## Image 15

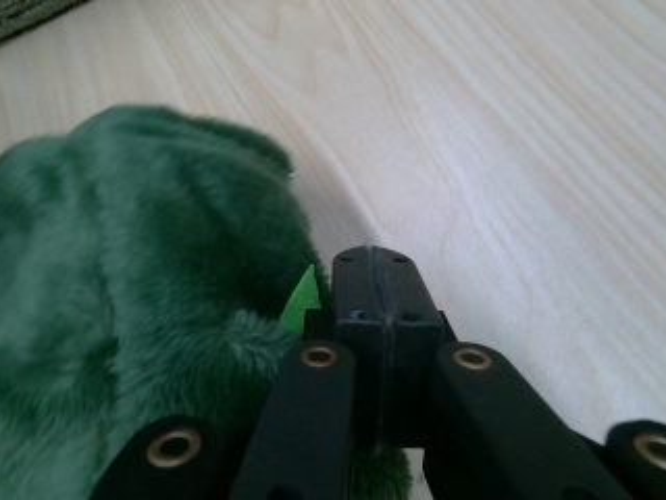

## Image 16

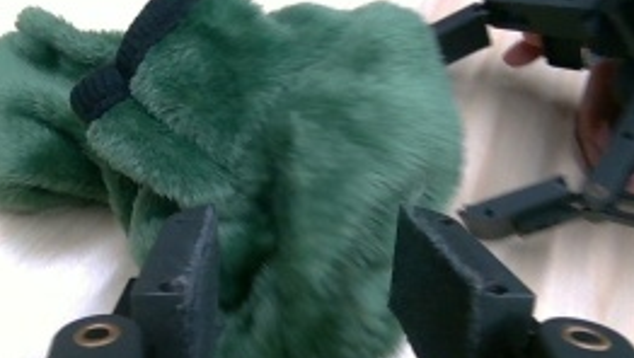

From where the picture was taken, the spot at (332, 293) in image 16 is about 100mm away.
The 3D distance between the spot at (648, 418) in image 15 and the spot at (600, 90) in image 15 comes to 115mm.
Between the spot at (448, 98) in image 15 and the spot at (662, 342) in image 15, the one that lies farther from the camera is the spot at (448, 98) in image 15.
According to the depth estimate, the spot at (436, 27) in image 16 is 260mm from the camera.
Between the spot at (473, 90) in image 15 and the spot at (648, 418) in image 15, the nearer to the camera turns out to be the spot at (648, 418) in image 15.
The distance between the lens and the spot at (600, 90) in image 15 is 169mm.
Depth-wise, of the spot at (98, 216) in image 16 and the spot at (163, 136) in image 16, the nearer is the spot at (163, 136) in image 16.
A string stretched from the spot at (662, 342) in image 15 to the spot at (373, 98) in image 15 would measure 129mm.
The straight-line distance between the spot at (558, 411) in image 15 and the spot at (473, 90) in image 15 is 119mm.
